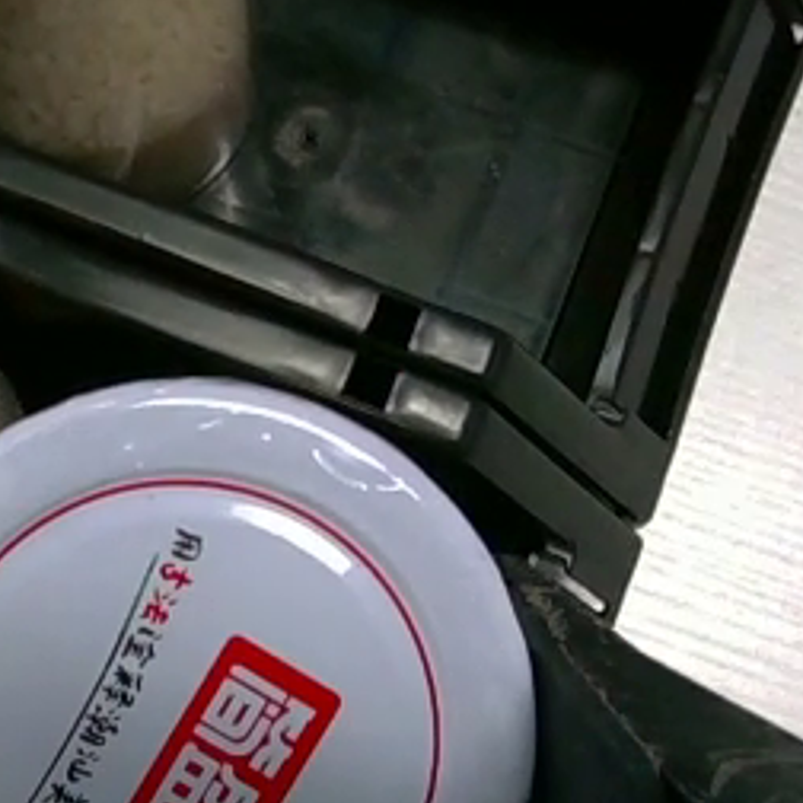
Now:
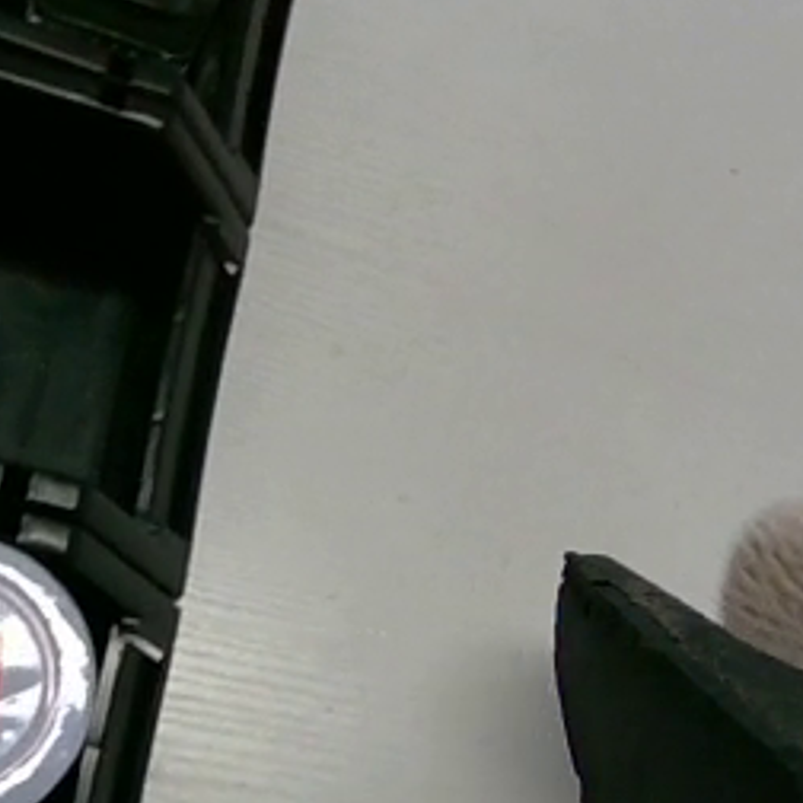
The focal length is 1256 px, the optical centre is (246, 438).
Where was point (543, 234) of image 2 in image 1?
out of view
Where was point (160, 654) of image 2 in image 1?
[602, 604]
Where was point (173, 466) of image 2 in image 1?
[665, 324]
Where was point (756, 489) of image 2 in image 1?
out of view
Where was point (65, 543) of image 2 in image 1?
[458, 423]
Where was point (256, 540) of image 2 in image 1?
[782, 445]
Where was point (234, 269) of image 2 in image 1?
out of view
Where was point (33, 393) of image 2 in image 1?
[479, 203]
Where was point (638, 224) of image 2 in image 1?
out of view
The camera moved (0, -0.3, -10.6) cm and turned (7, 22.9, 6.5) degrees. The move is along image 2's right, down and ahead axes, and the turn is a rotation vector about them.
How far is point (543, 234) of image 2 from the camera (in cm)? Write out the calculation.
Same point in image 1: out of view, so can't triangulate
Depth ≈ 47.0 cm
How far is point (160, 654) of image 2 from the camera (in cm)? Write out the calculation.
Same point in image 1: (602, 604)
Lens distortion: small
Corrected for the turn = (602, 604) rotated by (-7, -22.9, -6.5) degrees = (118, 744)
Shift in y = 744 - 654 = 90 px
Pixels from centre = 744 - 438 = 306 px
Depth = (focal length * move down - pixels from centre * move ahead) / shift = (1256 * (-0.3) - 306 * (-10.6)) / 90 = (-376.8 - (-3243.6)) / 90 = 2866.8 / 90 = 31.9 cm
